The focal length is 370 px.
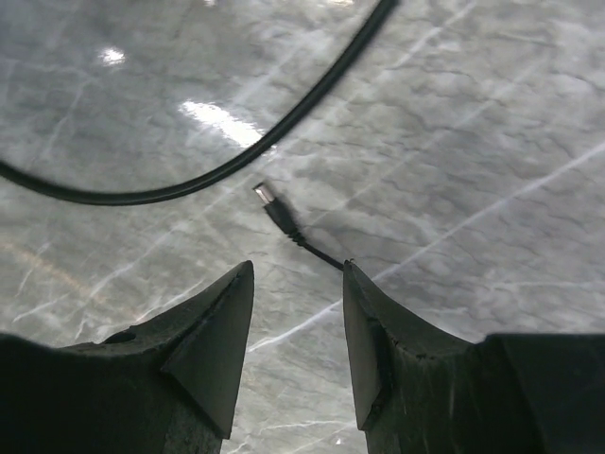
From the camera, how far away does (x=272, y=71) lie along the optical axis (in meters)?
0.153

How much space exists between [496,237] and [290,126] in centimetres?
10.4

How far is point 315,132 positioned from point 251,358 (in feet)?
0.439

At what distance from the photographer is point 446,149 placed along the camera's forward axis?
0.506 feet

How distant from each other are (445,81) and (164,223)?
14.5 centimetres

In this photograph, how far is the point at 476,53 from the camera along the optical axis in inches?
5.49

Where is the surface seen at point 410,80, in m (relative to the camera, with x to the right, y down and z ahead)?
(0.040, -0.057, 0.146)

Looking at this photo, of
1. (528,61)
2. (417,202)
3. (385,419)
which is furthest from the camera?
(417,202)

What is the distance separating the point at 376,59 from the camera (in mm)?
145

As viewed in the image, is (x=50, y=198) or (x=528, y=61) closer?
(x=528, y=61)

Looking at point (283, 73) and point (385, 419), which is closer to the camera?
point (385, 419)

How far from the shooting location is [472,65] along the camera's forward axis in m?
0.141

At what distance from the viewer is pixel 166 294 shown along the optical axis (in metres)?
0.206

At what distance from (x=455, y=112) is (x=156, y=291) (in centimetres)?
17.5

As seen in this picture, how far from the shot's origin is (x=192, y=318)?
8.8cm

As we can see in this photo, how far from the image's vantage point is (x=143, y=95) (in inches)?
6.50

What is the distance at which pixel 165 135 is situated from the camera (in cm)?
17.1

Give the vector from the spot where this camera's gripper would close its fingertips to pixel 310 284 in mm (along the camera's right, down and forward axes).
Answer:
(6, 12, 40)

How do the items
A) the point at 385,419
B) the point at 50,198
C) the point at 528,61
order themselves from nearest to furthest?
1. the point at 385,419
2. the point at 528,61
3. the point at 50,198

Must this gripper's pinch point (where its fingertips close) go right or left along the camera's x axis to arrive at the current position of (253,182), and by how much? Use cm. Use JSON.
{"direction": "left", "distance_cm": 2.1}

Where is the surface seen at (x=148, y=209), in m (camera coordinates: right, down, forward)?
(-0.081, -0.008, 0.187)

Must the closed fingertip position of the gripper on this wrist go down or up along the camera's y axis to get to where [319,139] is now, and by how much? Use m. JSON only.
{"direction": "up", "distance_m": 0.055}

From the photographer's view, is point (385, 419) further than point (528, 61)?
No

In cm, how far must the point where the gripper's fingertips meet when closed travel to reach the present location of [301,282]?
4.2

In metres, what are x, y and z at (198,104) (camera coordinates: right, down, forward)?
(-0.049, -0.053, 0.163)

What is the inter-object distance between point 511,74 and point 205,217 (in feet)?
0.477

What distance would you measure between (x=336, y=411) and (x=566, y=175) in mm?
174
